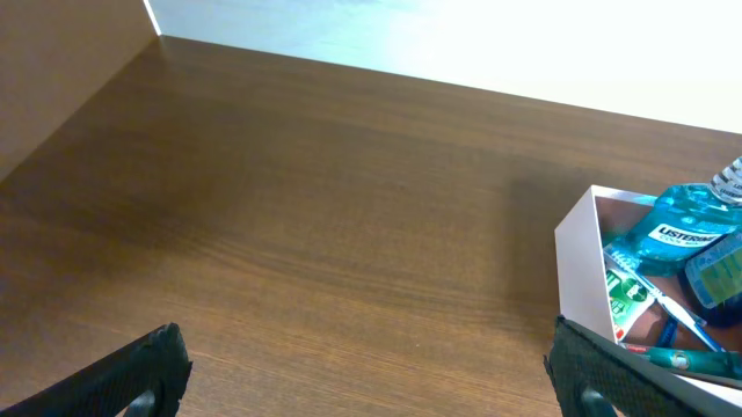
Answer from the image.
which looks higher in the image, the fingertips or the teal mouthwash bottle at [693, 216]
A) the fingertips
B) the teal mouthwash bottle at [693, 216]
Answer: B
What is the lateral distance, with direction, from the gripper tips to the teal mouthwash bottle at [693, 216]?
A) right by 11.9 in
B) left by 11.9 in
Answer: A
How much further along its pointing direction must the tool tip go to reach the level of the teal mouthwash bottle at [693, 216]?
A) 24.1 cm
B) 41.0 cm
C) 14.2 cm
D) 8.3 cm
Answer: A
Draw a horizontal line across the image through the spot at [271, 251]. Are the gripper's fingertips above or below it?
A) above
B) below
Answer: B
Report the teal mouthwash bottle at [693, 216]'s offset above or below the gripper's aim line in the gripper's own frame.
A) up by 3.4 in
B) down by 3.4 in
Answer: B
